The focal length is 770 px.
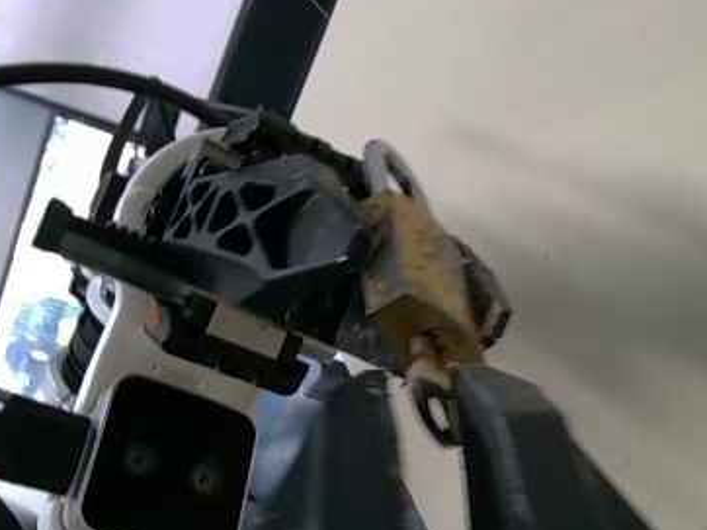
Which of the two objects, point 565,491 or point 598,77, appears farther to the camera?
point 598,77

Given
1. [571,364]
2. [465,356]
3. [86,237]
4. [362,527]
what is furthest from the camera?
[571,364]

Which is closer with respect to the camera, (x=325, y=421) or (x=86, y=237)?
(x=325, y=421)

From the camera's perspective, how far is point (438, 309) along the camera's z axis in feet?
0.337

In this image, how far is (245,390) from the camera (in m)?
0.197

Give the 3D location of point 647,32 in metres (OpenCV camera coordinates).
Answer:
(0.103, -0.081, 0.279)

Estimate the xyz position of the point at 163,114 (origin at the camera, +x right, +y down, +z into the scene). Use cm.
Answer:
(-5.4, -4.3, 22.3)

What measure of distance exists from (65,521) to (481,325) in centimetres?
11.4

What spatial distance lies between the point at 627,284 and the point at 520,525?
20.1 centimetres

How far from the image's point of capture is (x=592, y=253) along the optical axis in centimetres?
27.1

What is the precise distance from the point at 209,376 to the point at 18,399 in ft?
0.152

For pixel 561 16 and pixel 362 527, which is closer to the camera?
pixel 362 527

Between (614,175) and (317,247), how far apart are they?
184mm

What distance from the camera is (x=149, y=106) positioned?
240 millimetres

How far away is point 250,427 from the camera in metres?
0.198

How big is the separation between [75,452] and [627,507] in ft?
0.472

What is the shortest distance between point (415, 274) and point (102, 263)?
0.266 ft

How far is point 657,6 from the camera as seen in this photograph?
0.913 ft

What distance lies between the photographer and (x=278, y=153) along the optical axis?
178 millimetres

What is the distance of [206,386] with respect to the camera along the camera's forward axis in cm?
19.2

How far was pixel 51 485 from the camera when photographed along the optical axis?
0.590 ft

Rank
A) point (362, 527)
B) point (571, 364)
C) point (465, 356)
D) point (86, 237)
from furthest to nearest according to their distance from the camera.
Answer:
point (571, 364), point (86, 237), point (465, 356), point (362, 527)

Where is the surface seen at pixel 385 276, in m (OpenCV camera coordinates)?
(0.004, 0.002, 0.107)
